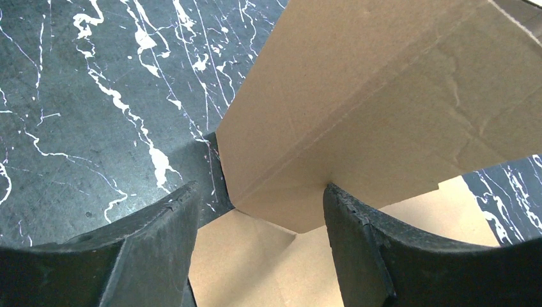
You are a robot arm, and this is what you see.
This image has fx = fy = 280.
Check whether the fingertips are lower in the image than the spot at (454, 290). no
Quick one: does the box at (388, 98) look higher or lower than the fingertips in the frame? higher
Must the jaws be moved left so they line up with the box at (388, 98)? no
